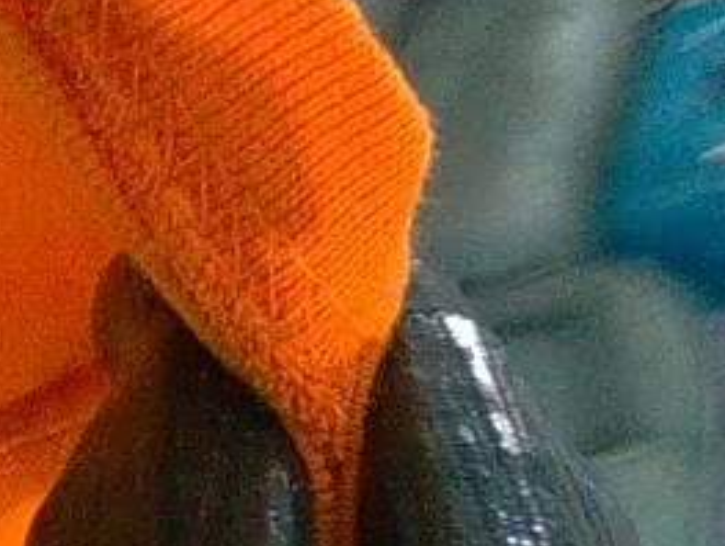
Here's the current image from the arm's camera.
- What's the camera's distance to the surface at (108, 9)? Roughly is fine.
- 60 mm
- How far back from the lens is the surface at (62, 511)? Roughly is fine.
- 60 mm
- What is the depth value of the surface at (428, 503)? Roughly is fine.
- 63 mm
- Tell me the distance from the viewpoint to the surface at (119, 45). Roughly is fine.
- 61 mm
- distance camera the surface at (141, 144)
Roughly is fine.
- 63 mm
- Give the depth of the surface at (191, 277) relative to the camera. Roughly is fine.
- 64 mm
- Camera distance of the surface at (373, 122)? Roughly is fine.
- 65 mm
